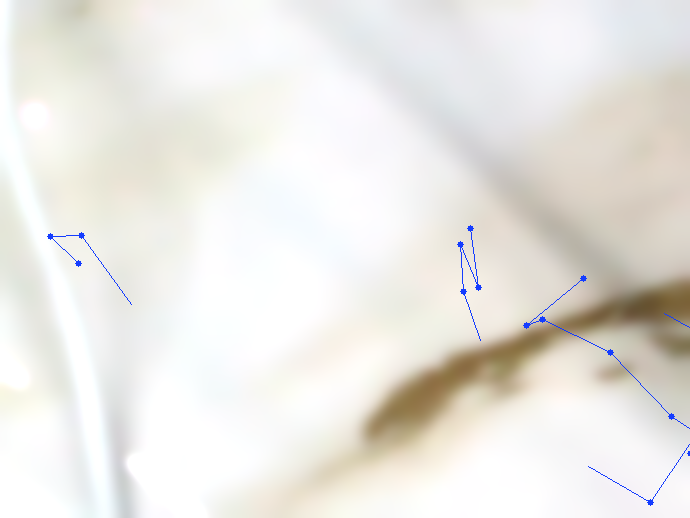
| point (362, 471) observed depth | 32 cm |
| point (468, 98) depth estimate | 29 cm |
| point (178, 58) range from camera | 30 cm |
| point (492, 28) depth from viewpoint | 29 cm |
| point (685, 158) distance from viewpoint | 29 cm |
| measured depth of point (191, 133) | 30 cm |
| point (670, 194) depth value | 29 cm |
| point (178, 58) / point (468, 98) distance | 6 cm |
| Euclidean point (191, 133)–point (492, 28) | 7 cm |
